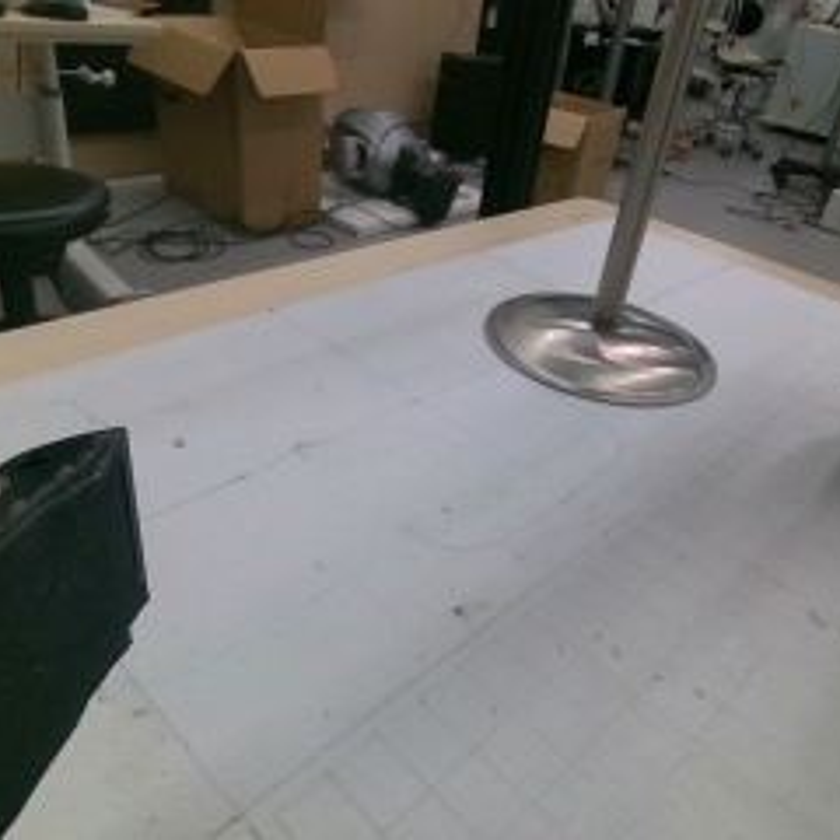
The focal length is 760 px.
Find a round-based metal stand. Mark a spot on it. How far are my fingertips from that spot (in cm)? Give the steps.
Where the fingertips would meet: at (492, 470), depth ≈ 11.4 cm
Round-based metal stand: at (635, 362), depth ≈ 46.8 cm
Forward = object depth − fingertip depth = 46.8 − 11.4 = 35.4 cm
Right of the fingertips ≈ 11.8 cm
Down from the fingertips ≈ -4.3 cm
Straight-line distance = √(forward² + right² + down²) = √(35.4² + 11.8² + (-4.3)²) = 37.6 cm
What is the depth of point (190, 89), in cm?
223.3
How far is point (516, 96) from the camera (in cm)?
188.1
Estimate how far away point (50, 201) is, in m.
1.149
